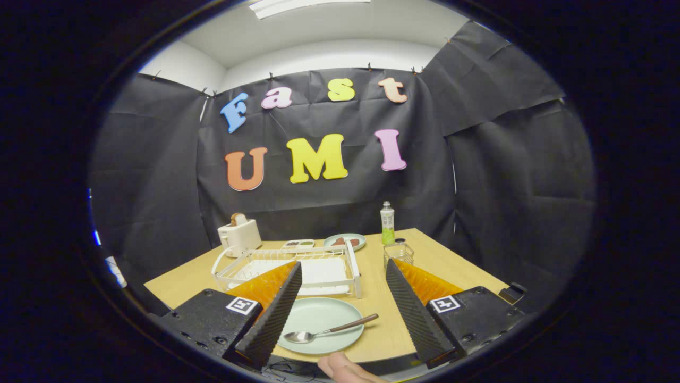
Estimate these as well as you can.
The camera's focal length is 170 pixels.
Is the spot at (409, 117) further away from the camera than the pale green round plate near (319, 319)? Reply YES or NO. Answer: YES
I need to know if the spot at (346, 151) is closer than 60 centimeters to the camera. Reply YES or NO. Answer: NO
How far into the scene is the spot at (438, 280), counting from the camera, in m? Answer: Roughly 0.094 meters.
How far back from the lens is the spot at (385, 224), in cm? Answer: Close to 71.1 centimeters.
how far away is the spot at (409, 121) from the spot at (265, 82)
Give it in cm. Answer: Around 109.6 centimeters, point to point.
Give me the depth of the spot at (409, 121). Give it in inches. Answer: Close to 36.3 inches.
